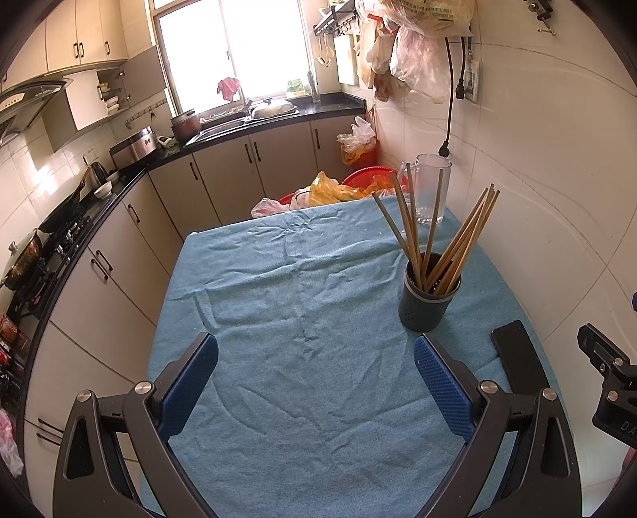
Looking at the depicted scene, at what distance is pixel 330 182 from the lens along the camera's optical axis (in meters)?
0.915

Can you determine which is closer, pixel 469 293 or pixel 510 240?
pixel 469 293

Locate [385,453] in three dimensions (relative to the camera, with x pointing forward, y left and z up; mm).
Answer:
(235, -88, -239)

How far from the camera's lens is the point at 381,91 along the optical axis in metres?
0.836

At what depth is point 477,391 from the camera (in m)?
0.064

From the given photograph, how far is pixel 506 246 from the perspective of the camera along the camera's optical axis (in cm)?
49.0

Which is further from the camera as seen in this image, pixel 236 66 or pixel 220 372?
pixel 236 66

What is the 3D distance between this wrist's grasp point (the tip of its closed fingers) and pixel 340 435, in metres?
0.231

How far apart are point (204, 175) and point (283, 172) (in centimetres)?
51.1

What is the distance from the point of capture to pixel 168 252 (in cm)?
145.8

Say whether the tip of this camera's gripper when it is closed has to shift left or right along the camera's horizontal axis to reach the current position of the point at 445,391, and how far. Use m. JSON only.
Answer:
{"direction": "right", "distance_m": 0.051}

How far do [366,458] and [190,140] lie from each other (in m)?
1.825

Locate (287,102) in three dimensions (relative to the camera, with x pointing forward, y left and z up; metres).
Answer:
(1.338, 0.194, 1.064)

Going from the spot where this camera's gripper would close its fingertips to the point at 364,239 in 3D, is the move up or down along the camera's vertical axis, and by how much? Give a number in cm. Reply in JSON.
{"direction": "up", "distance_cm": 9.1}

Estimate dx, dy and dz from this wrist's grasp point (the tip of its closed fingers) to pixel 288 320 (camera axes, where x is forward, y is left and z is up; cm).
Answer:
(27.0, 4.7, -5.7)

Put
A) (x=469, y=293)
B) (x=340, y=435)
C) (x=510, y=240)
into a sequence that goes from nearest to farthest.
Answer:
(x=340, y=435) → (x=469, y=293) → (x=510, y=240)

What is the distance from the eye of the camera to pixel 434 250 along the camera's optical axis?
0.468 meters

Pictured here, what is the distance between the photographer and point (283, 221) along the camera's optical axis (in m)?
0.602

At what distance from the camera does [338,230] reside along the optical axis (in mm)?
552

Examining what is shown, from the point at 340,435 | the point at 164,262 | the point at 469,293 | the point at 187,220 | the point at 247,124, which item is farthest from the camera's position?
the point at 187,220

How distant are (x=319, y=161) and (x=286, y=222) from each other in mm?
1006

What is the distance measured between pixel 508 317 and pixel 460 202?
446mm

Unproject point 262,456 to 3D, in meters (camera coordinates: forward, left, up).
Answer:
(0.248, 0.073, -0.255)

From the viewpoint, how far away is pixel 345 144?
120.8 cm

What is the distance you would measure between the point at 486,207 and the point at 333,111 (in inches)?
50.08

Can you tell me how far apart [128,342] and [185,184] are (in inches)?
40.62

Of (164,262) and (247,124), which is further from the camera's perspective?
(164,262)
